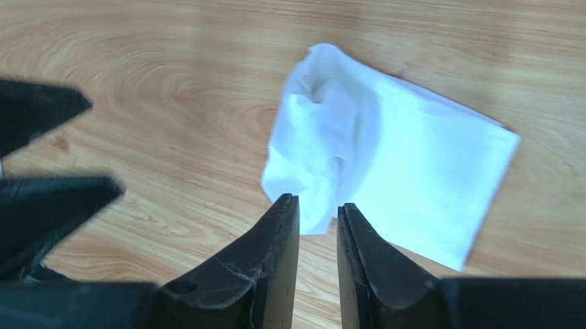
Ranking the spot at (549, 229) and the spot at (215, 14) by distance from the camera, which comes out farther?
The spot at (215, 14).
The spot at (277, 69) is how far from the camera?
25.1 centimeters.
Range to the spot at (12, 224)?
13.7 centimeters.
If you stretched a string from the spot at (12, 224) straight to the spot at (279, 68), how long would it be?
15.6 centimeters.
